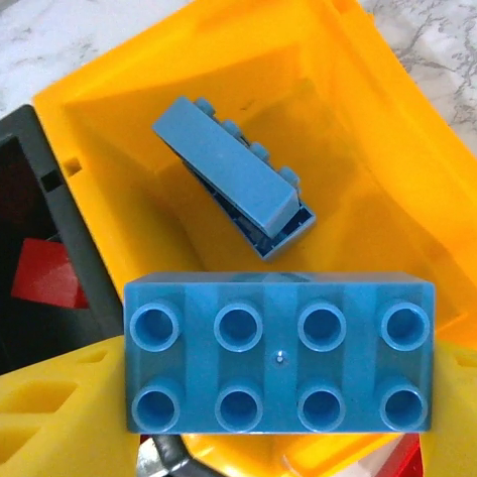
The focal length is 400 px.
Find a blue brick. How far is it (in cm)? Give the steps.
Position in the image: (275, 353)
Edge pixels: (126, 352), (432, 352)
Size in the image = 432 - 126 = 306 px
Actual size ~ 6.2 cm
Distance from the camera = focal length * actual size / size in the image = 400 * 6.2 / 306 = 8.1 cm
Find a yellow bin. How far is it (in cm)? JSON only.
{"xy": [305, 73], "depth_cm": 20.6}
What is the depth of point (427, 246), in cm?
17.8
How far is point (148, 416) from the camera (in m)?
0.079
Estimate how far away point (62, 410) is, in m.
0.063
